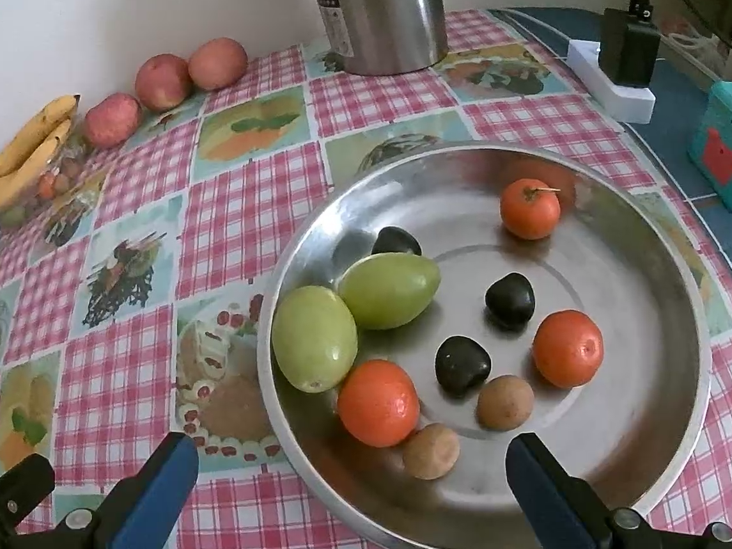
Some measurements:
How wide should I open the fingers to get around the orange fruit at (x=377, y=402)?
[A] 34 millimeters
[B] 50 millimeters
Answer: [A] 34 millimeters
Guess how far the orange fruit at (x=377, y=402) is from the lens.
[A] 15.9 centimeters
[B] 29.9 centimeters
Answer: [A] 15.9 centimeters
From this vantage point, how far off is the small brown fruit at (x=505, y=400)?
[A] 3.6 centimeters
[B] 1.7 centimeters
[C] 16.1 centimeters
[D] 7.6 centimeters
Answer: [C] 16.1 centimeters
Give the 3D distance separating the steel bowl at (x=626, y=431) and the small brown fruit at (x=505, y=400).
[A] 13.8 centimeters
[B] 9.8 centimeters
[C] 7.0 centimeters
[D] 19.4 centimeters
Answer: [C] 7.0 centimeters
